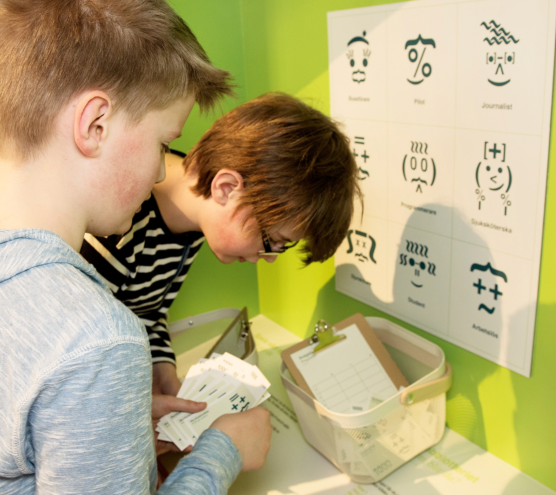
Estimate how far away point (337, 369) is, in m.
0.98
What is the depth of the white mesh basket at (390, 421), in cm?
86.5
